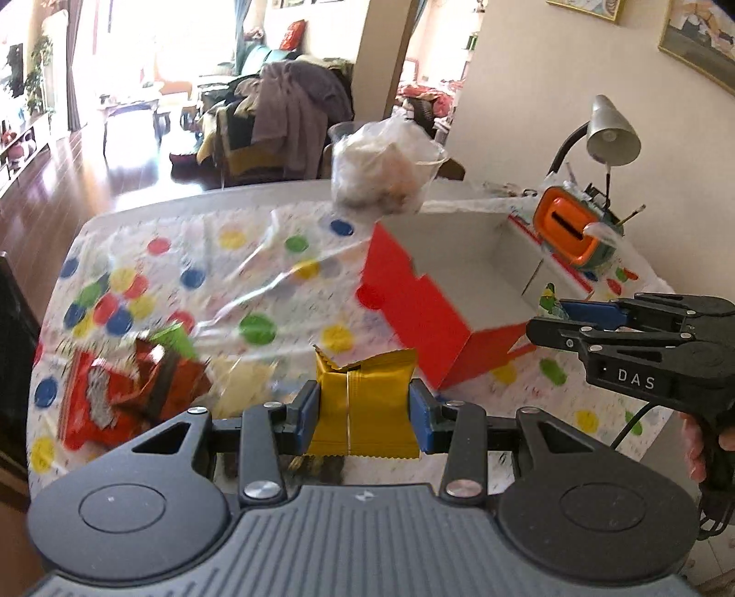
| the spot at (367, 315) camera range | 47.1 centimeters |
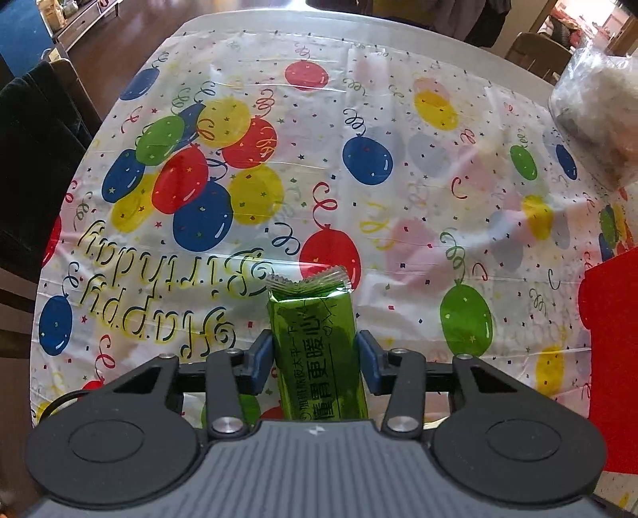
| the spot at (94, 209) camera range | 18.4 centimeters |
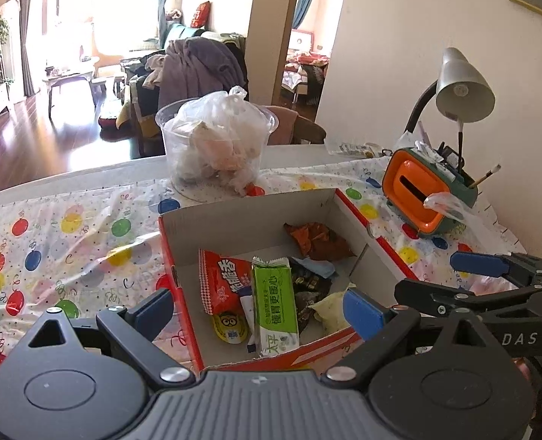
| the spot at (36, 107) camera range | 274.9 centimeters |
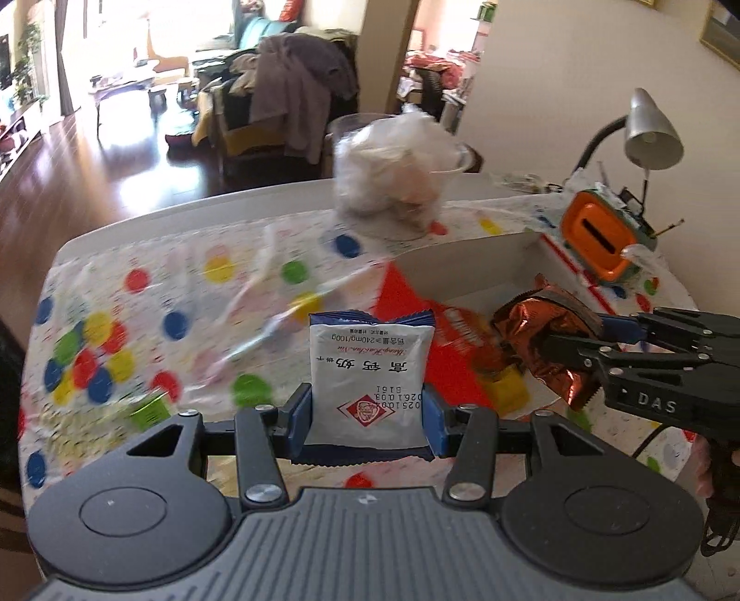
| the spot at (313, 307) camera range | 44.7 centimeters |
